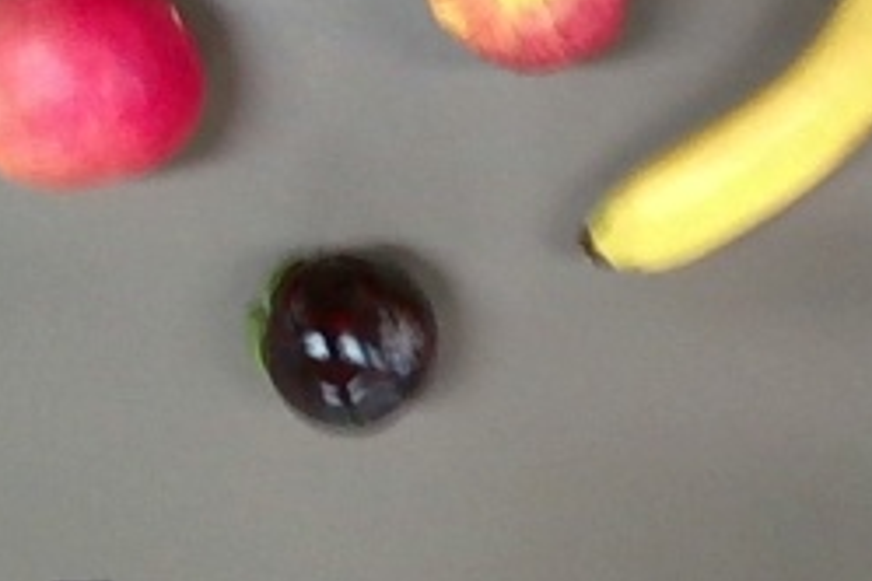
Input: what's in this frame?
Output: A shiny dark round fruit or vegetable with a bit of green on one side sits on a plain gray surface, with two reddish round fruits and a banana partly in view along the edges.
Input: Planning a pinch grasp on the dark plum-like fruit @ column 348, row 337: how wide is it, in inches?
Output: 2.3
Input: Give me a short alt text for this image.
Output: Assorted produce spread out on a gray surface.
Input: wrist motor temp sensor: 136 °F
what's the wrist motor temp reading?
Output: The wrist motor temp reads 136 °F.
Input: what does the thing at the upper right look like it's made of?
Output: It looks like natural fruit with a smooth peel, though it could be a plastic replica.
